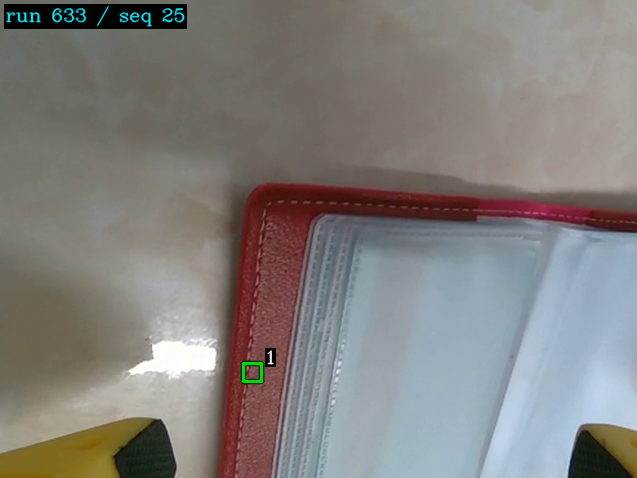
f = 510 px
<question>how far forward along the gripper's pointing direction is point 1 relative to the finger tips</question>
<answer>Estimated 2.0 cm.</answer>
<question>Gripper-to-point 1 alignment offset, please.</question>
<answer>Jog 2.6 cm left and 0.1 cm up.</answer>
